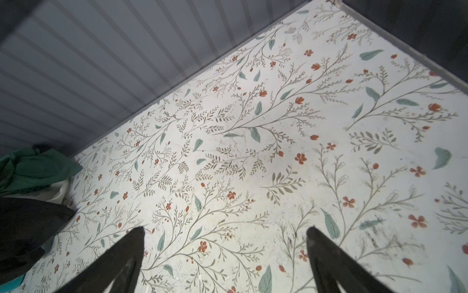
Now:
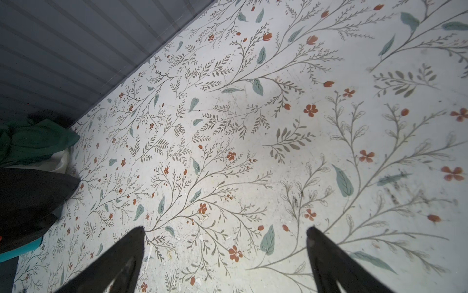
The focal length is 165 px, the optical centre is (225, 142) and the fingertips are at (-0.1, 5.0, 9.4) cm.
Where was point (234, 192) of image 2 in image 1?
[234, 230]
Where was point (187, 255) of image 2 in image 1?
out of view
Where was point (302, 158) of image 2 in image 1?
[295, 201]
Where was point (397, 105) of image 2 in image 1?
[369, 160]
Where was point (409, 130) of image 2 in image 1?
[381, 181]
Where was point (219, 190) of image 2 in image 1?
[220, 228]
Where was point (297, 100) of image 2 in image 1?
[289, 149]
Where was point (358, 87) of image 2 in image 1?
[338, 142]
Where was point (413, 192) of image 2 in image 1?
[389, 237]
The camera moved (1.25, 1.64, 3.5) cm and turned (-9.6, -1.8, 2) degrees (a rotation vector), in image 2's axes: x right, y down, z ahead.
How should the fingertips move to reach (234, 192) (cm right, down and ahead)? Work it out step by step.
Match in image 1: (234, 230)
Lens distortion: small
With the camera's turn undone = (234, 230) rotated by (9.6, 1.8, -2) degrees = (241, 197)
Disparity in x = 241 - 234 = 7 px, too small to triangulate
Depth by eye ≈ 24.2 cm
Right of the camera ≈ 1.4 cm
Down from the camera ≈ 6.8 cm
From the fingertips = (right, down, depth) - fingertips = (1.4, 6.8, 24.2) - (-0.1, 5.0, 9.4) = (1.5, 1.8, 14.8) cm
If I closed now, would that point be between the fingertips? no
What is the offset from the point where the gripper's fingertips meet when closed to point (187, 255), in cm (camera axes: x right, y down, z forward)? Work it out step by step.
Match in image 1: out of view, so can't triangulate
Depth by eye ≈ 25.1 cm
Right of the camera ≈ -5.7 cm
Down from the camera ≈ 16.2 cm
From the fingertips = (right, down, depth) - fingertips = (-5.7, 16.2, 25.1) - (-0.1, 5.0, 9.4) = (-5.6, 11.2, 15.7) cm
If I closed now, would that point be between the fingertips? no
